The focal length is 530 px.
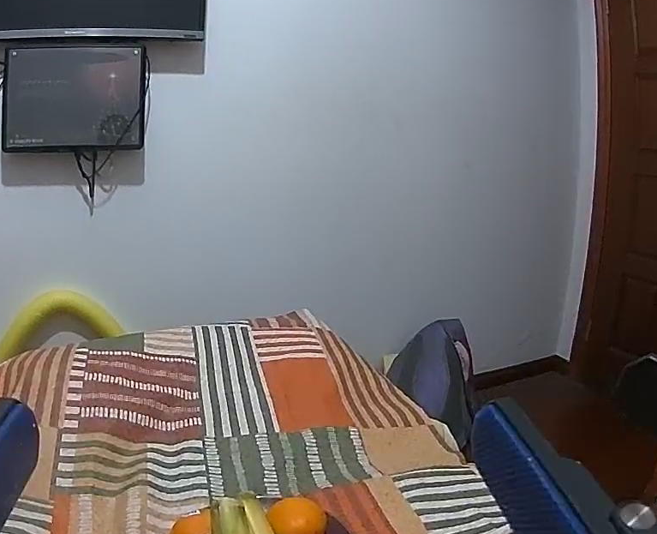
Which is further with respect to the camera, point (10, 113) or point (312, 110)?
point (312, 110)

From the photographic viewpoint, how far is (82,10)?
1179mm

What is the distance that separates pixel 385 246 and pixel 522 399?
0.975m

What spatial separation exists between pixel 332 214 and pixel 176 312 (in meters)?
0.591

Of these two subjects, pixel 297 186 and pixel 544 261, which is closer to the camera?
pixel 297 186

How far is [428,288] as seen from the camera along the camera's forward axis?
77.39 inches

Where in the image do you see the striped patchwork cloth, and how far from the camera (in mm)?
(127, 454), 611 mm

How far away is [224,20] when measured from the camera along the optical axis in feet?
4.685

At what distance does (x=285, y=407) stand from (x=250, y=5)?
122.7cm

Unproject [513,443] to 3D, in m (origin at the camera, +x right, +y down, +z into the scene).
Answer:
(0.044, 0.041, 0.113)

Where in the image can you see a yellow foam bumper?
[51,305]

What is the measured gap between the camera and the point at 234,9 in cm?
143.2

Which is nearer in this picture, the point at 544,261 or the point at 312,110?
the point at 312,110

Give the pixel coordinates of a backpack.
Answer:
(433, 369)

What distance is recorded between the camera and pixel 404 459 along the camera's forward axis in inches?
27.48

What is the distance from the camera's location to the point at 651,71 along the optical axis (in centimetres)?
179.2

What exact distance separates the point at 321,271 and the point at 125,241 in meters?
0.646

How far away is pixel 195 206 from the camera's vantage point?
59.75 inches

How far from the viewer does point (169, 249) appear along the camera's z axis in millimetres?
1510

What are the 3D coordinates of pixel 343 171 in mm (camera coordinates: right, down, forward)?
(53, -313, 1706)
